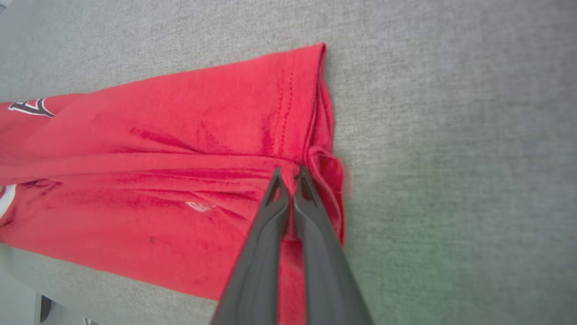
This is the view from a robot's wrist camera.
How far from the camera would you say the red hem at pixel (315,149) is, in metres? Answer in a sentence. In camera coordinates, the red hem at pixel (315,149) has a depth of 0.100 metres.
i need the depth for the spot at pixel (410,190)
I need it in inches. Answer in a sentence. The z-distance from the camera to the spot at pixel (410,190) is 3.7 inches.
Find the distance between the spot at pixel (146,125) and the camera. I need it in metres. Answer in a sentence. From the lens, the spot at pixel (146,125) is about 0.131 metres away.
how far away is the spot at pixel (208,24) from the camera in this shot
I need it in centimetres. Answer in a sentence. Seen from the camera, the spot at pixel (208,24) lies at a depth of 13.3 centimetres.
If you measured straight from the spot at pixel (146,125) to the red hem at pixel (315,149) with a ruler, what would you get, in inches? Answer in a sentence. The distance of the spot at pixel (146,125) from the red hem at pixel (315,149) is about 4.1 inches.
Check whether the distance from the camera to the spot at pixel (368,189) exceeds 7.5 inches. No
